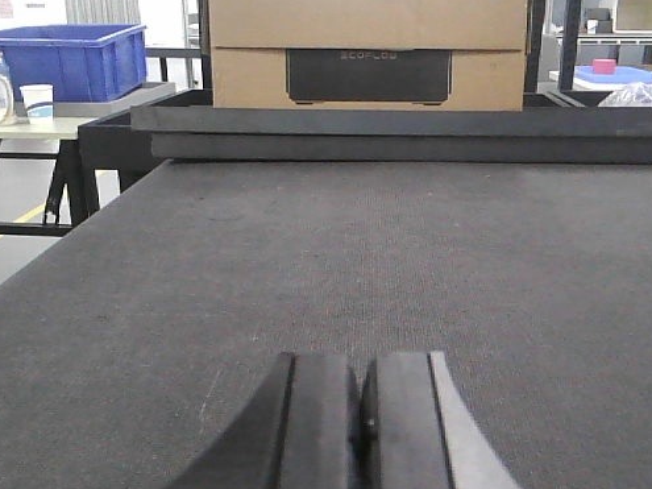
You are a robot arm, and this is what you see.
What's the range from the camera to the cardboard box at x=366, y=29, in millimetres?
943
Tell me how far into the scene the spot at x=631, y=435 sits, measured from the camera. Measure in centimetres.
35.6
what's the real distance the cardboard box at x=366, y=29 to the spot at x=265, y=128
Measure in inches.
8.2
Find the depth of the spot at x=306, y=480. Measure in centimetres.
8.2
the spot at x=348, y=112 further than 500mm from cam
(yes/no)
Yes.
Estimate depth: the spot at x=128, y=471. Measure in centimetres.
33.8
